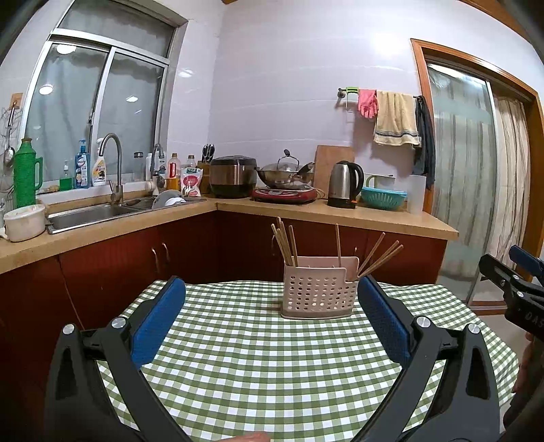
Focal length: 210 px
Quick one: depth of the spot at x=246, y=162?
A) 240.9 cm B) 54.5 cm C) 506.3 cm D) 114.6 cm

D)

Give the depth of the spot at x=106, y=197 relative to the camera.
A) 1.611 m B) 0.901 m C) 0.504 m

B)

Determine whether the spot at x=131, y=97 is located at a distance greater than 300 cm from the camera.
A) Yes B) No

B)

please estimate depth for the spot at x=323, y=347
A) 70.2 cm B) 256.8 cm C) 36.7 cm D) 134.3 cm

C)

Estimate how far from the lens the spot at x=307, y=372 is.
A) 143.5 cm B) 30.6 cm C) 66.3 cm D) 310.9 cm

B)

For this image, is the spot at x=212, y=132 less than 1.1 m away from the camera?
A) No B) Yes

A)

